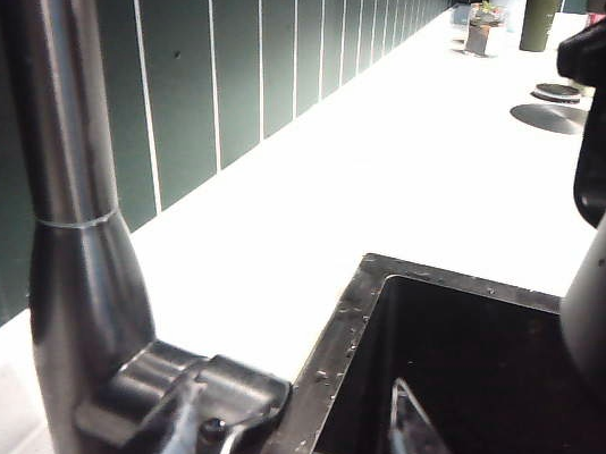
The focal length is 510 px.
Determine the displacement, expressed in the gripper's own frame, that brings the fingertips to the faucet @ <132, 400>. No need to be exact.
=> left by 6 centimeters, down by 7 centimeters, forward by 5 centimeters
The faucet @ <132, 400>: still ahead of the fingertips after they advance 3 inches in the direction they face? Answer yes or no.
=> no
